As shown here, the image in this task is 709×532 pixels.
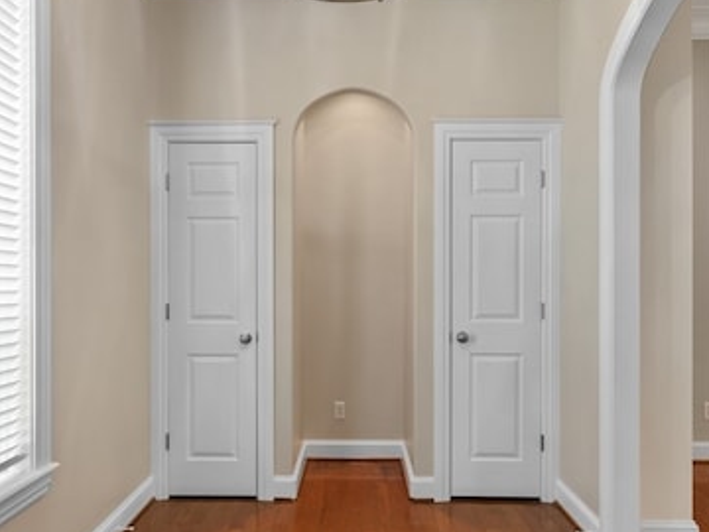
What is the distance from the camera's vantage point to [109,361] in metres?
3.03

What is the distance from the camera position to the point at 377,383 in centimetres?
467

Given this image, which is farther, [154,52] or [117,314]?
[154,52]

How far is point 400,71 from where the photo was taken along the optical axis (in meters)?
3.76

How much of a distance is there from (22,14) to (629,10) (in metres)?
2.44

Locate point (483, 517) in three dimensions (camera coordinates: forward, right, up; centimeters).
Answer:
(341, 71, -138)

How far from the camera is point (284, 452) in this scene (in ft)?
12.1

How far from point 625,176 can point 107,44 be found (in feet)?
8.20

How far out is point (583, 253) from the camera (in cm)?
330

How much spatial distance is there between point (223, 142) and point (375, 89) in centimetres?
94

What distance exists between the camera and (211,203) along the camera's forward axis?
146 inches

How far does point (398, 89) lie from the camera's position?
12.3 ft

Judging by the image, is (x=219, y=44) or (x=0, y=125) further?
(x=219, y=44)

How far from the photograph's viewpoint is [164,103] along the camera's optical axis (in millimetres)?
3738

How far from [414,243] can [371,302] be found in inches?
40.6

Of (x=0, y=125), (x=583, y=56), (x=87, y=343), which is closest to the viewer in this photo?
(x=0, y=125)

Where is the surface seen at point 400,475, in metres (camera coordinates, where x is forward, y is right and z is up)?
(4.17, 0.31, -1.41)

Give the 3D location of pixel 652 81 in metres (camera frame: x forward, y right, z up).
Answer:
(3.06, 1.41, 0.87)

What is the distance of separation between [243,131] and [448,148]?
1.20 meters

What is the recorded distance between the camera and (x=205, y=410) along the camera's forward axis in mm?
3679

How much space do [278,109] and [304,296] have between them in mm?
1473

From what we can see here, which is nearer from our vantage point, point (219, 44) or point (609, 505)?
point (609, 505)

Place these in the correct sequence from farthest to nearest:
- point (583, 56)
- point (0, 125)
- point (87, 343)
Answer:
point (583, 56) > point (87, 343) > point (0, 125)
